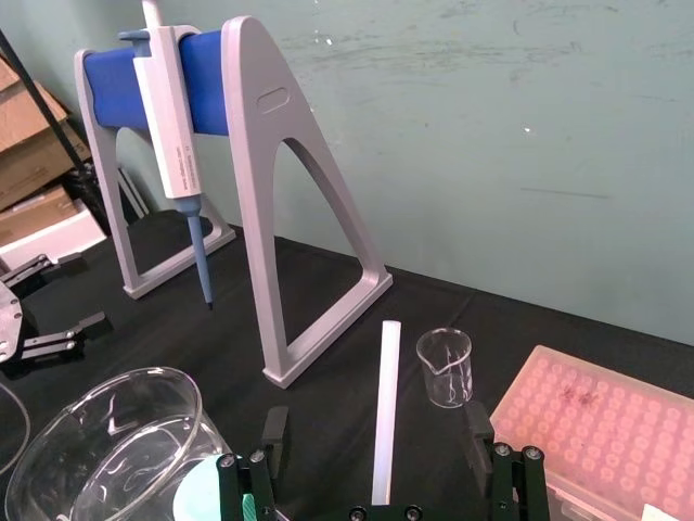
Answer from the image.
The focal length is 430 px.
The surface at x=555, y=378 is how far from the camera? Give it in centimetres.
The surface at x=555, y=378 sits about 26.4 cm away.
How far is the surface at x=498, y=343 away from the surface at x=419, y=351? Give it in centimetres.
Straight line: 9.3 cm.
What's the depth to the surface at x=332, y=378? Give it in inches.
14.7 in from the camera.
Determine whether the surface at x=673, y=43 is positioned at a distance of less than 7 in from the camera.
no
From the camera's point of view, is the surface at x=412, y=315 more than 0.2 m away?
yes
